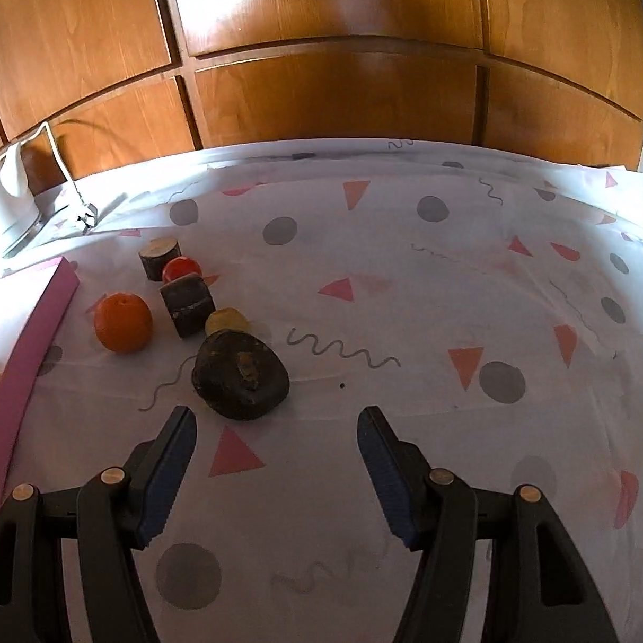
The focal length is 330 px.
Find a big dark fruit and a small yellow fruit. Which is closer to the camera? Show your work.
Big dark fruit: at (239, 376), depth ≈ 15.3 cm
Small yellow fruit: at (226, 320), depth ≈ 18.3 cm
Comparison: 15.3 < 18.3
Answer: big dark fruit
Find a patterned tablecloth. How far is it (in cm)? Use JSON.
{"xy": [495, 324], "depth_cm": 17.7}
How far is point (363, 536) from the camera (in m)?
0.11
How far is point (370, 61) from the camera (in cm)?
28.9
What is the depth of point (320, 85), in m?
0.32
